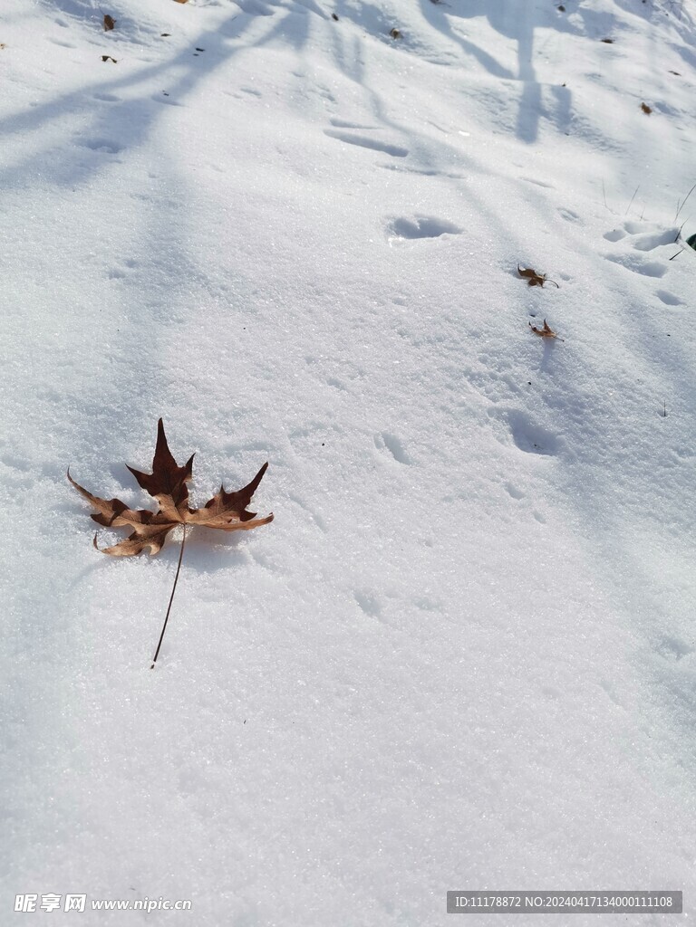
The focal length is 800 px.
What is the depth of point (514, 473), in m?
0.51
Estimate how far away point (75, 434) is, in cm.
44.8
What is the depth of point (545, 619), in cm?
43.8
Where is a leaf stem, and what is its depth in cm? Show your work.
Location: (169, 601)
Edge pixels: (153, 667), (185, 525)
Size in the image = sqrt((185 - 153)^2 + (667 - 525)^2) = 146 px
Physical size: about 7.3 cm
Distance from the camera = focal length * physical size / size in the image = 800 * 7.3 / 146 = 40.0 cm
